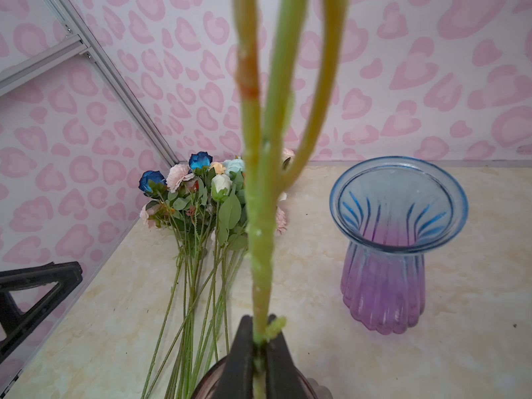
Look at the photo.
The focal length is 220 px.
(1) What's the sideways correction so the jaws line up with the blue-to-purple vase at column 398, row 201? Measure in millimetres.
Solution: My estimate is 141 millimetres to the right.
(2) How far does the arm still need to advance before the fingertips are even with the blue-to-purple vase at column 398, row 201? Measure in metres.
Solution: Still 0.133 metres.
